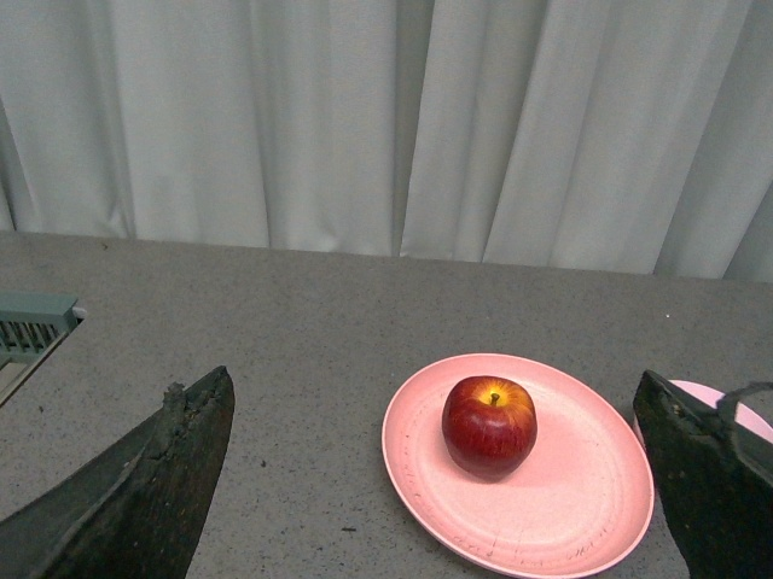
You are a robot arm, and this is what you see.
Relative to the gripper's current aim, how far over and up or down is the apple? (Unit: inches)
right: 2.8; down: 7.9
Tell me how far into the scene the plate seen at x=570, y=513 sits, measured from the camera. (Unit: inches)
15.2
Find the gripper-frame vertical offset from the pointing axis to the plate seen at x=570, y=513. (Unit: inches)
down: 10.9
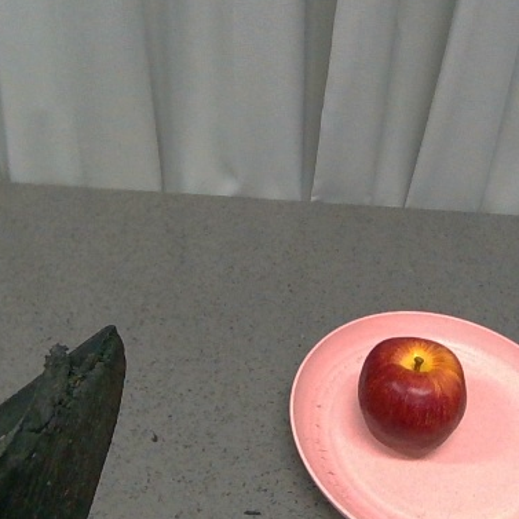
Relative to the gripper's current aim, how far over and up or down is the apple? (Unit: inches)
right: 2.6; down: 8.0
Tell me how far into the scene the plate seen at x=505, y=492 sits, measured from the camera. (Unit: inches)
15.2
Find the gripper-frame vertical offset from the pointing axis to the plate. (Unit: inches)
down: 10.8
